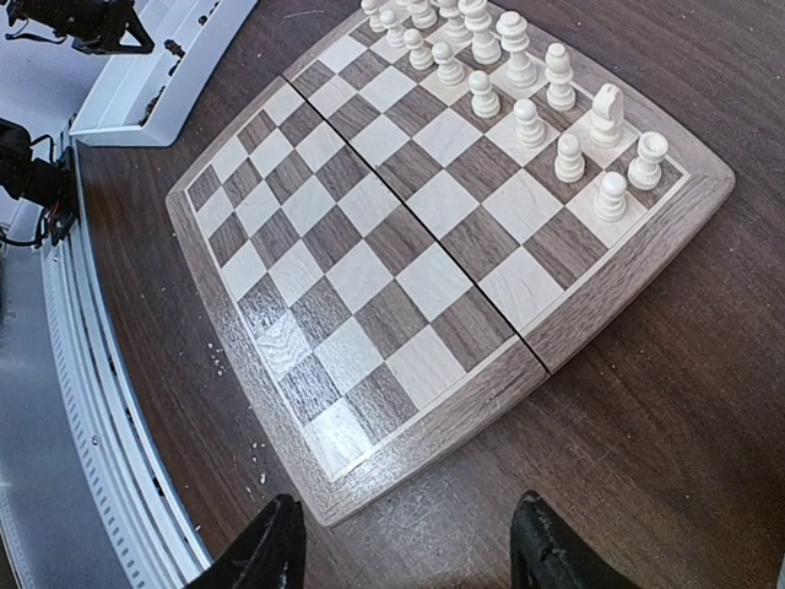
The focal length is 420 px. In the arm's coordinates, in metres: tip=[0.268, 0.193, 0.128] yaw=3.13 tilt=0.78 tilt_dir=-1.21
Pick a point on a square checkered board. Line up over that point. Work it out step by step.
Square checkered board: at (366, 322)
Going straight down, the gripper lands at: (485, 461)
Gap right in the picture ≈ -0.053 m
Gap up in the picture ≈ 0.073 m
Picture right, in the arm's axes = (cos(yaw), sin(yaw)) = (cos(3.13), sin(3.13)) = (-1.000, 0.012)
Picture up, in the arm's axes = (-sin(yaw), cos(yaw)) = (-0.012, -1.000)
Move = gap right · picture right + gap up · picture up = -0.053 · (-1.000, 0.012) + 0.073 · (-0.012, -1.000) = (0.052, -0.074) m
New position = tip + move = (0.268, 0.193) + (0.052, -0.074) = (0.320, 0.119) m
Distance to move = √(0.052² + (-0.074)²) = 0.090 m
Lined up before moving (within 0.02 m)? 0.090 ≥ 0.02, so no
